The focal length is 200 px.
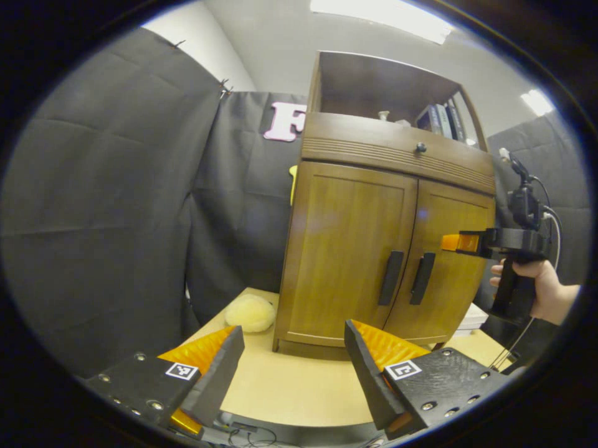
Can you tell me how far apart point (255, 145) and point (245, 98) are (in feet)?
1.489

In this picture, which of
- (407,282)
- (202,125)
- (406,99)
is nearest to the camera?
(407,282)

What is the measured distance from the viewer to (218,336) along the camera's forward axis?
0.114 metres

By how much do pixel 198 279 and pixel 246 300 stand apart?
1.791ft

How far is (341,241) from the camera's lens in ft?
1.660

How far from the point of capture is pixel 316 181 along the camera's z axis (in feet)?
1.640

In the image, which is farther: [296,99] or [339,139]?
[296,99]

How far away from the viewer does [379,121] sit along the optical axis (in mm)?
484

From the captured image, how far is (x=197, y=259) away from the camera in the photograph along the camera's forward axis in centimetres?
102.9

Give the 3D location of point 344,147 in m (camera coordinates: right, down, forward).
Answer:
(0.125, -0.234, 0.493)

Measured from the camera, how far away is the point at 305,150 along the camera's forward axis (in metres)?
0.499

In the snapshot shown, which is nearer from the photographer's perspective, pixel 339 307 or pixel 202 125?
pixel 339 307

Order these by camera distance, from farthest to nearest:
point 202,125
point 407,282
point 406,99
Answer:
point 202,125 → point 406,99 → point 407,282

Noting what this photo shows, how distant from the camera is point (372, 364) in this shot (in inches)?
3.11

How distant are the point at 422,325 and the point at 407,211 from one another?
426mm

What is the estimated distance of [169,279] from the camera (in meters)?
0.795

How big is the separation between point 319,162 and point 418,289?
479 millimetres

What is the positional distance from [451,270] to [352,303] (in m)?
0.332

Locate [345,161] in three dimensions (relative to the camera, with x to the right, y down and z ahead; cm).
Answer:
(12.3, -18.7, 49.2)

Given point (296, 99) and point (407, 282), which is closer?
point (407, 282)

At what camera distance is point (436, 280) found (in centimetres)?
46.4

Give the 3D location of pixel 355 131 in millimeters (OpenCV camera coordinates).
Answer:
(160, -296, 490)

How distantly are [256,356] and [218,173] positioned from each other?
98.0cm
